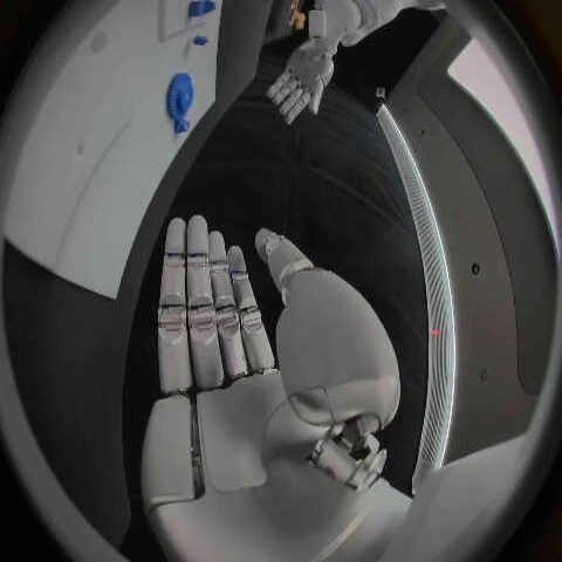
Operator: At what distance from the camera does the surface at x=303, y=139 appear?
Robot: 0.963 m.
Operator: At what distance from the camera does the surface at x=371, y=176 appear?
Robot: 1.154 m.
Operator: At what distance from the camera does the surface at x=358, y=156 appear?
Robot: 1.161 m.
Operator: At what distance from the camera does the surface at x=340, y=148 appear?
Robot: 1.087 m.
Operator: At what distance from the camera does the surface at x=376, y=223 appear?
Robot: 1.010 m.
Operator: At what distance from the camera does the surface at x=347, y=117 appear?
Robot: 1.329 m.
